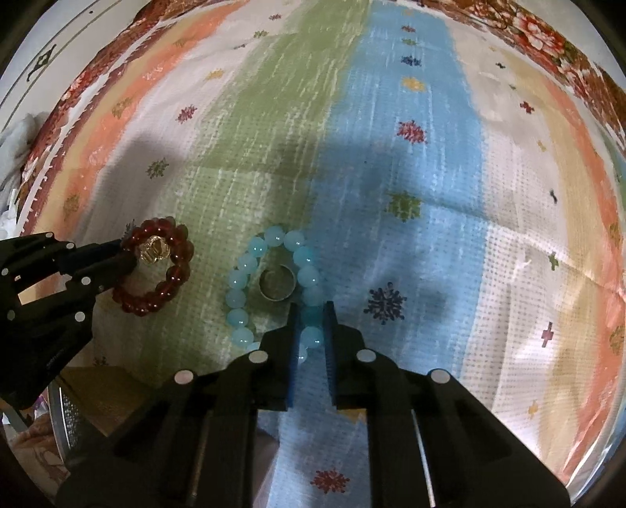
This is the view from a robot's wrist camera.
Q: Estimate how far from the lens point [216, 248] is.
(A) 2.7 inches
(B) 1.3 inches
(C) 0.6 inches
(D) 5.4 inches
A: (D) 5.4 inches
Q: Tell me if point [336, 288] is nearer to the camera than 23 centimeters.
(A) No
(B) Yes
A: (B) Yes
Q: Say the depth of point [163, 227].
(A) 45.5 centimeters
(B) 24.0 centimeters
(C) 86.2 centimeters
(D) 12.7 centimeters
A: (D) 12.7 centimeters
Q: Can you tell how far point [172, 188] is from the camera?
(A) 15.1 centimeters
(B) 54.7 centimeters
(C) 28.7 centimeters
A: (A) 15.1 centimeters
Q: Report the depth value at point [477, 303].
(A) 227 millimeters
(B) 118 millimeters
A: (B) 118 millimeters
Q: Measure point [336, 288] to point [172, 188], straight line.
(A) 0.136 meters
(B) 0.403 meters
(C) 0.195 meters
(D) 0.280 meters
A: (A) 0.136 meters
